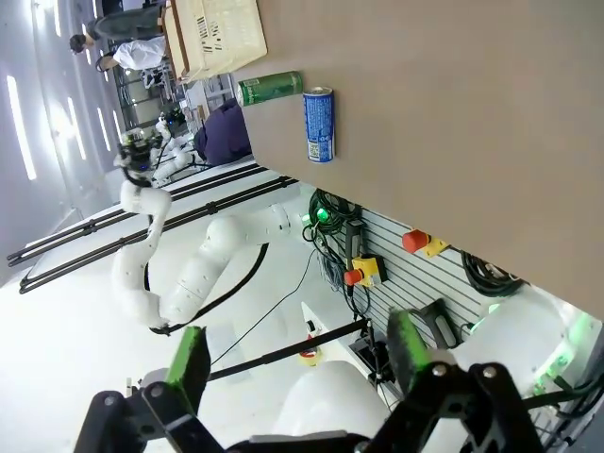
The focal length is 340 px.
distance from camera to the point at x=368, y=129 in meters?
0.515 metres

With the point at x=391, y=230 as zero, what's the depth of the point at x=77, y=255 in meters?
0.755 metres

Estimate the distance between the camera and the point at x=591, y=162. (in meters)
0.210 metres

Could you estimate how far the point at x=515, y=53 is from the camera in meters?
0.240 metres

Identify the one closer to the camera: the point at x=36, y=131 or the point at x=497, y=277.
the point at x=497, y=277

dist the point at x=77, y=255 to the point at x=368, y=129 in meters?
1.701 metres

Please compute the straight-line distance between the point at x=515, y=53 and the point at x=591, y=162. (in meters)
0.121 metres

